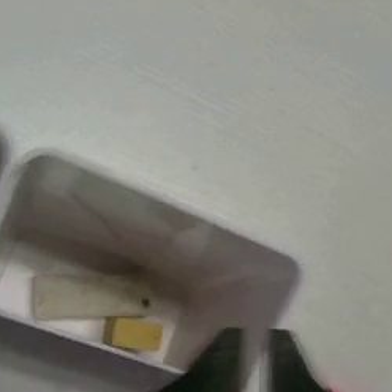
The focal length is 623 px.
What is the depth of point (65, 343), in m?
0.302
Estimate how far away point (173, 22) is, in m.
0.341
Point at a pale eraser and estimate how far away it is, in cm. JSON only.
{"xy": [91, 297], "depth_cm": 30.5}
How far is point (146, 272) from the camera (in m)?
0.313
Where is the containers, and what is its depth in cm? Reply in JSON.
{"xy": [258, 274], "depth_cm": 22.8}
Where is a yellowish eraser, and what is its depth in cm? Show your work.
Pixel: (135, 335)
Edges: (103, 335), (161, 335)
Span in pixels = 161 - 103 = 58 px
Real span ≈ 2.8 cm
Distance = focal length · real span / span in pixels = 623 · 2.8 / 58 = 30.1 cm
